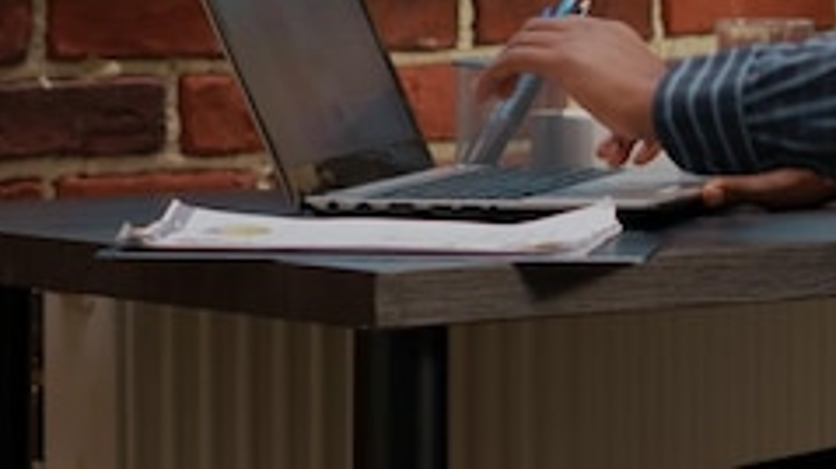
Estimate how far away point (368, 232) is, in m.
1.95
